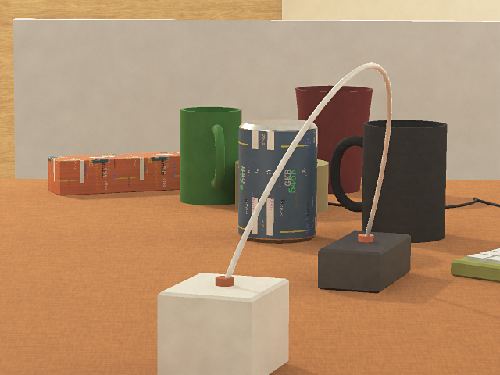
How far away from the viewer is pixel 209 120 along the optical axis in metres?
1.926

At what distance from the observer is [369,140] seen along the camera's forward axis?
1.711m

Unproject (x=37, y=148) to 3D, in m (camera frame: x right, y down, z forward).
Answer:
(-0.283, -0.053, 2.435)

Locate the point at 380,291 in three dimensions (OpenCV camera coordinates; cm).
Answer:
(10.5, 8.3, 146.4)

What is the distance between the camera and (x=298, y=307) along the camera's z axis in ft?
4.598

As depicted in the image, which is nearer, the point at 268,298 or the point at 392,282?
the point at 268,298

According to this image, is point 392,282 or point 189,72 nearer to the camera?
point 392,282

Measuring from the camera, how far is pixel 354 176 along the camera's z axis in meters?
2.038

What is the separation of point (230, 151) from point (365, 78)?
0.532m

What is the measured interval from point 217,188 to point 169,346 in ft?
2.514

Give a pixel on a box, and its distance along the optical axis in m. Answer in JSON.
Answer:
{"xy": [114, 173], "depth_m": 2.024}

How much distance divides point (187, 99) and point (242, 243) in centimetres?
126.2

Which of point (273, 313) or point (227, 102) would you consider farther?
point (227, 102)

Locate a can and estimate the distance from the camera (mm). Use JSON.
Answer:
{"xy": [291, 188], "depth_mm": 1687}

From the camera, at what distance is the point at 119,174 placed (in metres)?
2.027

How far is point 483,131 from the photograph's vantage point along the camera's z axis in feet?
8.012

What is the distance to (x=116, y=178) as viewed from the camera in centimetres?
202.6

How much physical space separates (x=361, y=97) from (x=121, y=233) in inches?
15.38

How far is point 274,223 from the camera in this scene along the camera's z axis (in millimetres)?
1690
